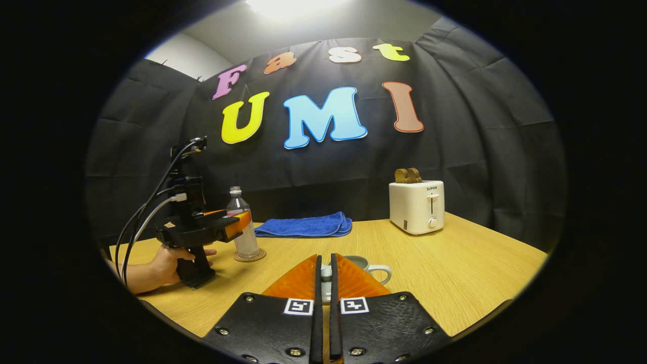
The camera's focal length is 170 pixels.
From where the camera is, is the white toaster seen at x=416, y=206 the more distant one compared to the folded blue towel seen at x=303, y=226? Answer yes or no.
No.
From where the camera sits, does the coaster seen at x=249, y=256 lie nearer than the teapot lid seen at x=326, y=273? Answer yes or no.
No.
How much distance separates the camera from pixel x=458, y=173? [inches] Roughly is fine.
I'd say 21 in.
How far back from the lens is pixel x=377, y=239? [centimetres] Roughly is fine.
That's 42 cm.
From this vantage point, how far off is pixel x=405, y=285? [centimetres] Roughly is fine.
18 cm from the camera.
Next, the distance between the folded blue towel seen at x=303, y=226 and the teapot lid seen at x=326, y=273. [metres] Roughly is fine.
approx 0.47 m
